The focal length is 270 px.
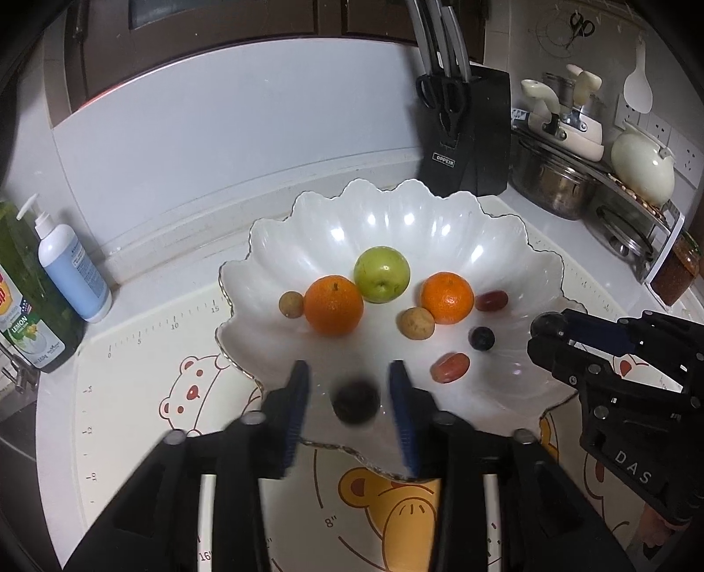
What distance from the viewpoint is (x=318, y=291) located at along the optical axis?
0.202 m

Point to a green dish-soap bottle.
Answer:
(31, 304)

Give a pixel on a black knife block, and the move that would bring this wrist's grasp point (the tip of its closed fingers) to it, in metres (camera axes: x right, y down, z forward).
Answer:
(471,132), offset (0.167, -0.261, 0.160)

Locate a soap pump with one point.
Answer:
(73,269)

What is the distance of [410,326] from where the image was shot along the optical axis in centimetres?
20.4

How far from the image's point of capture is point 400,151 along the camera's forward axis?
0.401 meters

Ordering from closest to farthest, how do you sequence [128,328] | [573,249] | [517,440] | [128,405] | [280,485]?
[517,440] → [280,485] → [128,405] → [128,328] → [573,249]

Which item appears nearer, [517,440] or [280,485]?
[517,440]

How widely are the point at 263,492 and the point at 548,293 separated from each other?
277mm

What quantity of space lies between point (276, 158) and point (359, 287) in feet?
0.746

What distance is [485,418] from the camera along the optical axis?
0.153 metres

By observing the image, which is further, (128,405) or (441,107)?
(441,107)

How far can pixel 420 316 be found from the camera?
203mm

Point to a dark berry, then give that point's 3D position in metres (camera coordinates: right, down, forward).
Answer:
(481, 338), at (0.109, 0.032, 0.202)

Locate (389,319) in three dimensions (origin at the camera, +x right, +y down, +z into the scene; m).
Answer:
(0.035, 0.018, 0.231)

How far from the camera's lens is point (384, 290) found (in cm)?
22.1

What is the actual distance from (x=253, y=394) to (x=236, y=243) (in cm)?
20.8

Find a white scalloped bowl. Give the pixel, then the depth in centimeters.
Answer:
[308,220], 25.9 centimeters

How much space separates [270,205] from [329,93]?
17.6 cm

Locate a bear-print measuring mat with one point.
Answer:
(176, 352)

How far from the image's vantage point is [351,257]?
276 millimetres

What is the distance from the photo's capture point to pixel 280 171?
333 mm

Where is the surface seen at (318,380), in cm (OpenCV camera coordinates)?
(-2.2, 5.8, 18.8)
